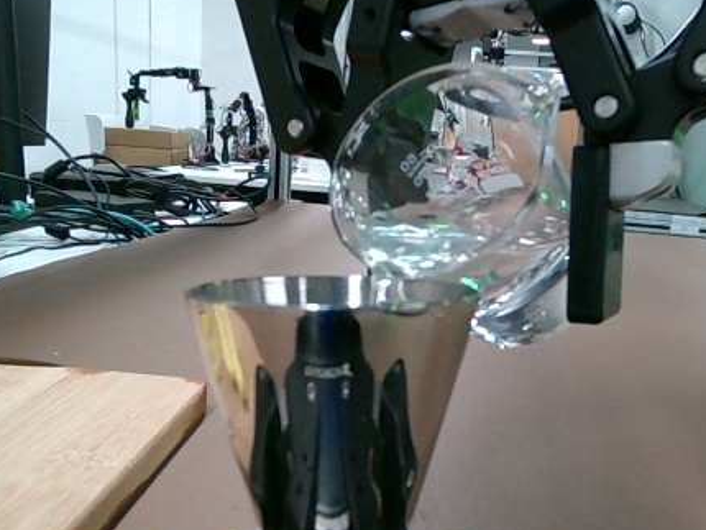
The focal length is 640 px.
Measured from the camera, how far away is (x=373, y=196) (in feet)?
0.58

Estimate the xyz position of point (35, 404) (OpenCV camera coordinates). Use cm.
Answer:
(-15.0, 6.6, 30.8)

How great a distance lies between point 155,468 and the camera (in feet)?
0.92

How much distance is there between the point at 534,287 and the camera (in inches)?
6.47

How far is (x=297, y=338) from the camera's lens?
9.0 centimetres

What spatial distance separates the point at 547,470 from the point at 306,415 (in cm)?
24.9

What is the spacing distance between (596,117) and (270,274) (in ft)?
1.84

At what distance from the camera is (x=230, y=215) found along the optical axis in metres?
1.12

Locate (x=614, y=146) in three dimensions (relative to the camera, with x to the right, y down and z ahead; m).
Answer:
(0.064, -0.029, 0.151)

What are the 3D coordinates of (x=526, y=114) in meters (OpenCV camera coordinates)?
(0.043, -0.038, 0.157)

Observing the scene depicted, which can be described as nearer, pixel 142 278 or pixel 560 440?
pixel 560 440

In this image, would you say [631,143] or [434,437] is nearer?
[434,437]

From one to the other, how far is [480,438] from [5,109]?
0.84 metres

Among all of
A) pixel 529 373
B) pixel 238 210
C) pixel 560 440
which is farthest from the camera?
pixel 238 210

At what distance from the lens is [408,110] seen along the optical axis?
0.559 feet

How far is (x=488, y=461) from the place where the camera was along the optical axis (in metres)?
0.31

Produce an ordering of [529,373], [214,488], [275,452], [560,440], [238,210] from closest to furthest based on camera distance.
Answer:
[275,452] → [214,488] → [560,440] → [529,373] → [238,210]

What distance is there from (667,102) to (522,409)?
0.26 metres

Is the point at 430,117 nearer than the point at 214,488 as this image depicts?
Yes

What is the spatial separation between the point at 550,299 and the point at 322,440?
96 mm

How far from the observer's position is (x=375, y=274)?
0.592 ft

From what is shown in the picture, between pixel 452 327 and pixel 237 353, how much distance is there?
33 mm

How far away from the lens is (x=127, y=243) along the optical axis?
2.669ft
